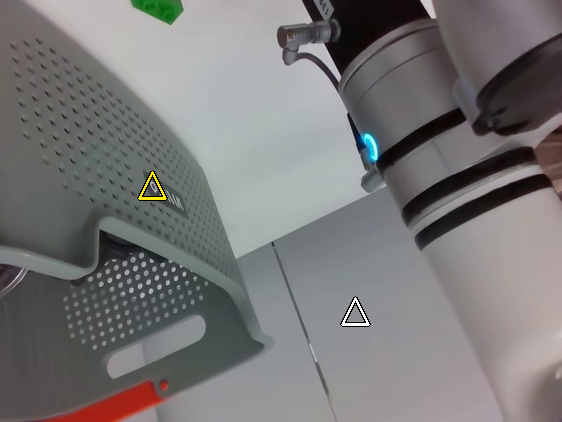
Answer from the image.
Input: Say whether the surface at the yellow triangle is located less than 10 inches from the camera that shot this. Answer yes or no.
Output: No
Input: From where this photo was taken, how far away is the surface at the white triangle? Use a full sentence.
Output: The camera depth at the surface at the white triangle is 31.1 inches.
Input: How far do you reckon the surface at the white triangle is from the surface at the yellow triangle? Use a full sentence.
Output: The distance of the surface at the white triangle from the surface at the yellow triangle is about 19.9 inches.
